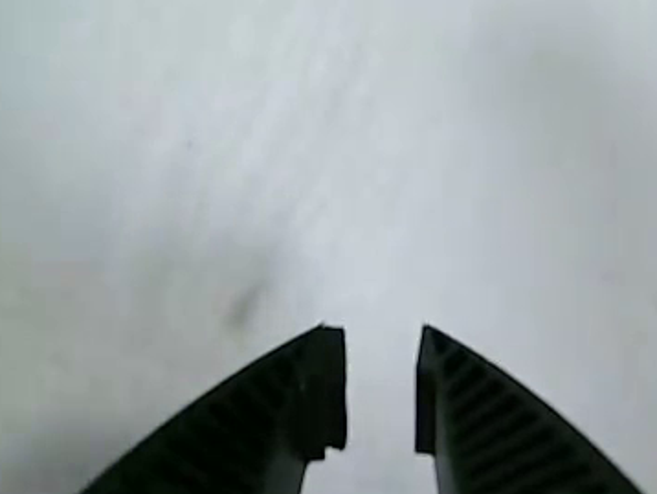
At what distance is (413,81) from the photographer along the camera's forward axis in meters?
0.19

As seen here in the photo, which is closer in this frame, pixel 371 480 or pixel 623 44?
pixel 371 480

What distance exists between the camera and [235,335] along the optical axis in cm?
16.8

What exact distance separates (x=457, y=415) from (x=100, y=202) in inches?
3.79

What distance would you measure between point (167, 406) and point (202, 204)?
0.04m

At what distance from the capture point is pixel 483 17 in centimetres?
19.6

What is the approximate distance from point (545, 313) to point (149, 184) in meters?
0.09

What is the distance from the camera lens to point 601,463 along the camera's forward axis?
0.324 feet

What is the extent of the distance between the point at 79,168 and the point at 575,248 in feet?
0.35

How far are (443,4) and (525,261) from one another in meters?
0.07

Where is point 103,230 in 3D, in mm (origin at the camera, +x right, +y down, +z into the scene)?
(-46, -3, 173)

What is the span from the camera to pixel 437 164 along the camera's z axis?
0.18 meters

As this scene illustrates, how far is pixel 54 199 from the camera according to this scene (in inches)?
6.89

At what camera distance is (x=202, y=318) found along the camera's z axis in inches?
6.64

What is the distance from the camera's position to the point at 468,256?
0.578 ft

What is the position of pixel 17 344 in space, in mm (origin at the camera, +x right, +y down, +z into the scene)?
(-60, 19, 165)

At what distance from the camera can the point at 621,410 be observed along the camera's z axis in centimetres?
16.7

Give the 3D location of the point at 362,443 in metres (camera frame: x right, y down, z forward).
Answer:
(0.007, 0.038, 0.162)

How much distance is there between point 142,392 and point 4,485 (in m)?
0.03
